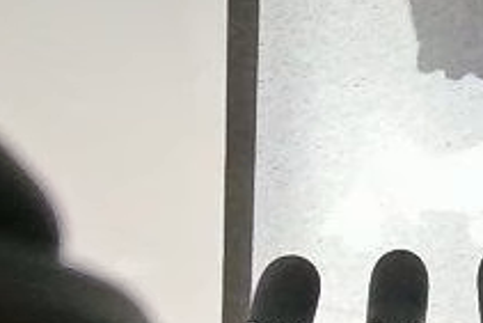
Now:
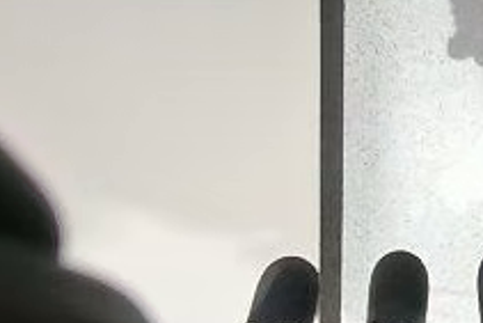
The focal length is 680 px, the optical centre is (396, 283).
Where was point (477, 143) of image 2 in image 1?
[389, 167]
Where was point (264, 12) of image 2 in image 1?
[165, 29]
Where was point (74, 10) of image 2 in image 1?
out of view
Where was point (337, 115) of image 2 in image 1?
[249, 133]
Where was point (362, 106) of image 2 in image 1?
[276, 125]
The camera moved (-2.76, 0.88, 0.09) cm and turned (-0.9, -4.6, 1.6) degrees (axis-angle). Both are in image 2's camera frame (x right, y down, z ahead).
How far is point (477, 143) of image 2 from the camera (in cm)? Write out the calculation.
In image 1: (389, 167)
Lens distortion: small
Without the rotation = (389, 167) rotated by (0.9, 4.6, -1.6) degrees = (440, 155)
Disparity in x = 440 − 477 = -37 px
Pixels from centre = 440 − 396 = 44 px
Depth = (focal length × move right − pixels from centre × move ahead) / disparity = (680 × (-2.76) − 44 × 0.09) / (-37) = (-1876.8 − 3.96) / (-37) = -1880.76 / (-37) = 50.8 cm
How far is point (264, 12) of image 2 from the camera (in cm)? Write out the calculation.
In image 1: (165, 29)
Lens distortion: small
Without the rotation = (165, 29) rotated by (0.9, 4.6, -1.6) degrees = (216, 29)
Disparity in x = 216 − 264 = -48 px
Pixels from centre = 216 − 396 = -180 px
Depth = (focal length × move right − pixels from centre × move ahead) / disparity = (680 × (-2.76) − (-180) × 0.09) / (-48) = (-1876.8 − (-16.2)) / (-48) = -1860.6 / (-48) = 38.8 cm
